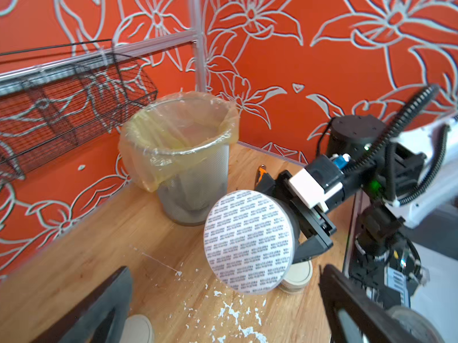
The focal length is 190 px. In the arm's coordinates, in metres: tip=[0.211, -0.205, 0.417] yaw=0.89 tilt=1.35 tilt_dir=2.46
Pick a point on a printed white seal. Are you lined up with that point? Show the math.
Printed white seal: pixel (250, 240)
Spot straight below the gripper: below the picture
Offset right in the picture: about 0.022 m
Offset up in the picture: about 0.054 m
Picture right, in the arm's axes = (cos(yaw), sin(yaw)) = (cos(0.89), sin(0.89)) = (0.629, 0.777)
Picture up, in the arm's axes = (-sin(yaw), cos(yaw)) = (-0.777, 0.629)
Move = offset right * picture right + offset up * picture up = 0.022 * (0.629, 0.777) + 0.054 * (-0.777, 0.629) = (-0.028, 0.051) m
Target = tip + move = (0.211, -0.205) + (-0.028, 0.051) = (0.183, -0.154) m
Distance to move = sqrt((-0.028)^2 + 0.051^2) = 0.058 m
Lined up (within 0.02 m)? 0.058 >= 0.02, so no
